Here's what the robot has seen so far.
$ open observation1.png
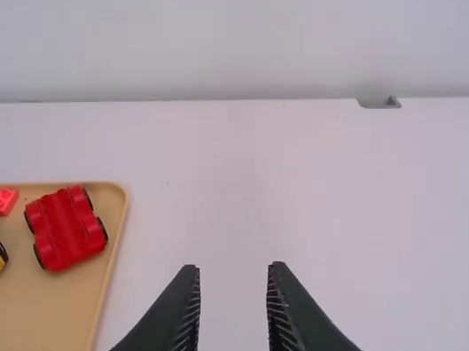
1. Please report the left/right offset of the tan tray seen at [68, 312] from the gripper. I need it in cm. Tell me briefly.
Something like 14.2 centimetres left.
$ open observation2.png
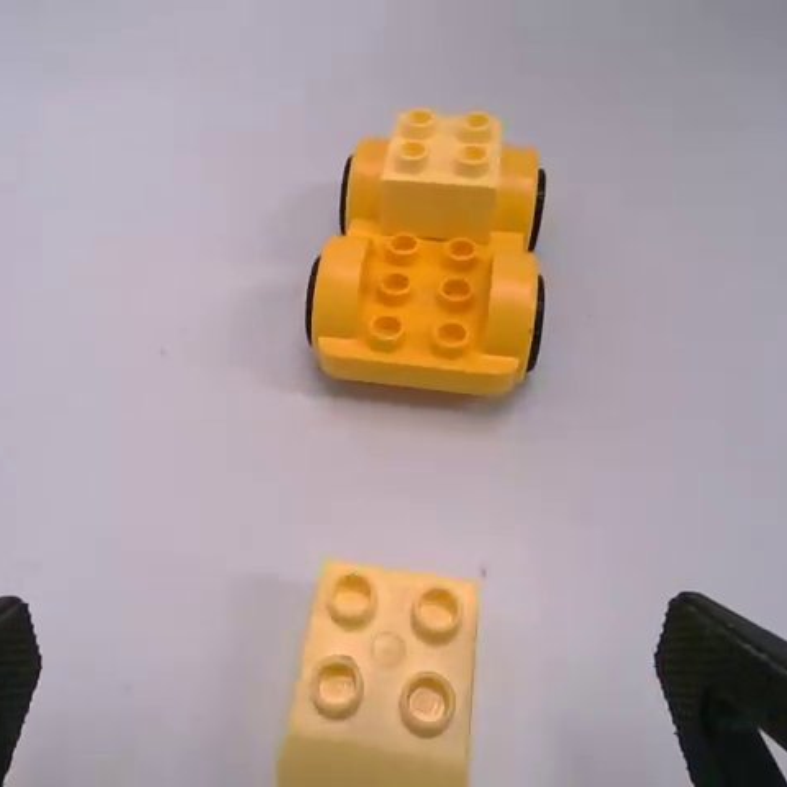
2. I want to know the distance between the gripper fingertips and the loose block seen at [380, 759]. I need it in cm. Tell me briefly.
Roughly 3.1 centimetres.
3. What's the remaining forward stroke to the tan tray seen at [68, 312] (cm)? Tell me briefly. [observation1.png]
Approximately 13.3 centimetres.
